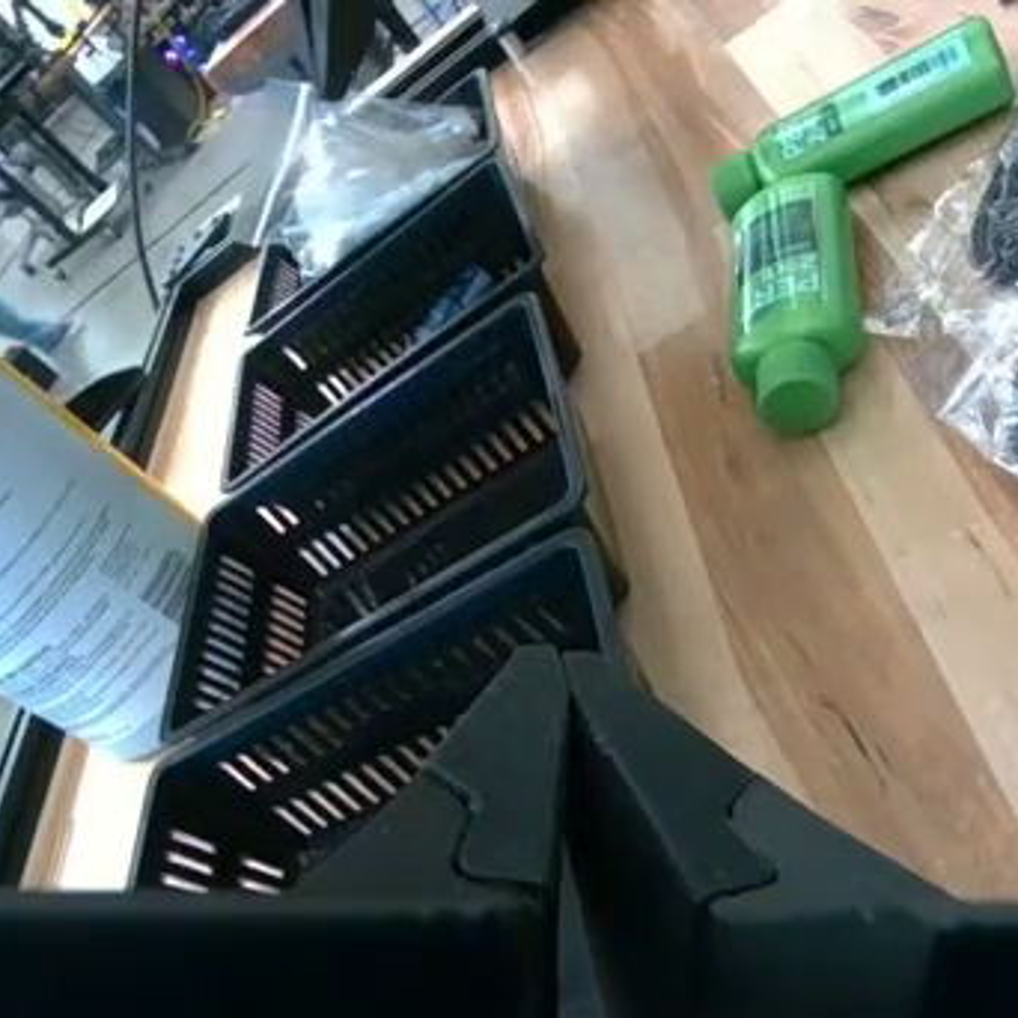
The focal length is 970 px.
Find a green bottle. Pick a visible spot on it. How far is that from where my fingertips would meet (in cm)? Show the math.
Where the fingertips would meet: pixel (565, 712), depth ≈ 11.0 cm
Green bottle: pixel (936, 87), depth ≈ 30.6 cm
Ahead = object depth - fingertip depth = 30.6 - 11.0 = 19.6 cm
Right of the fingertips ≈ 13.7 cm
Down from the fingertips ≈ -16.5 cm
Distance = √(ahead² + right² + down²) = √(19.6² + 13.7² + (-16.5)²) = 29.1 cm
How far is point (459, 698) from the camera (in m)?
0.27
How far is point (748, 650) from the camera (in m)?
0.25
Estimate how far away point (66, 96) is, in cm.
535.1
